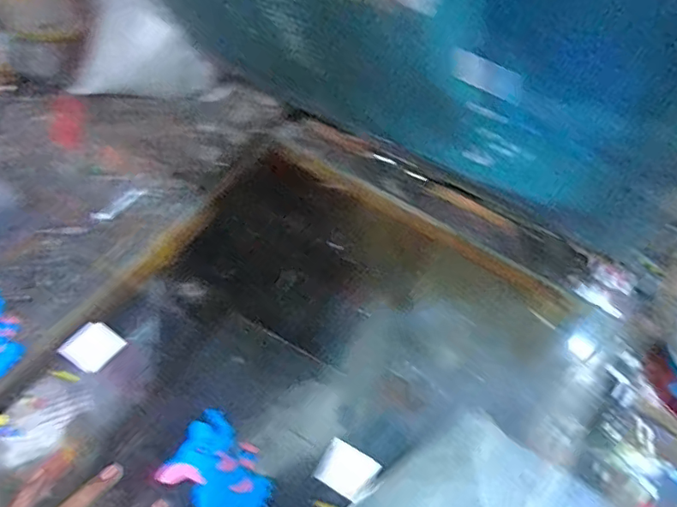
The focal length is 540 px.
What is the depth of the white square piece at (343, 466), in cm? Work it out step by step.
Opposite edges: (320, 459), (369, 489)
True span ≈ 5.0 cm
Apparent span = √((369 - 320)² + (489 - 459)²) = 57 px
Distance = focal length · true span / apparent span = 540 · 5.0 / 57 = 47.4 cm
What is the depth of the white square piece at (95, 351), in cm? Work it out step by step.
Opposite edges: (72, 366), (111, 328)
True span ≈ 5.1 cm
Apparent span = √((111 - 72)² + (366 - 328)²) = 54 px
Distance = focal length · true span / apparent span = 540 · 5.1 / 54 = 51.0 cm
